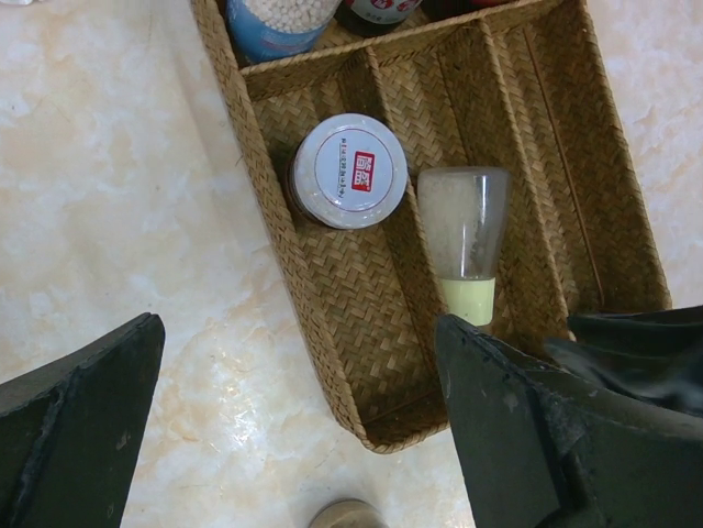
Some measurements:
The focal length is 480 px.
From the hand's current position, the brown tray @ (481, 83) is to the right.
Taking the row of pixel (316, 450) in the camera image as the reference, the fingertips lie above it.
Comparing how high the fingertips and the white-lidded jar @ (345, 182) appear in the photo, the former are lower.
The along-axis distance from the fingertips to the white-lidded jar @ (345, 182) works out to 11.5 cm.
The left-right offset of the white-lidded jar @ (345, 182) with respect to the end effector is 2.6 cm right.
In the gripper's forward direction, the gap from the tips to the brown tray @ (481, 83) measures 23.0 cm.
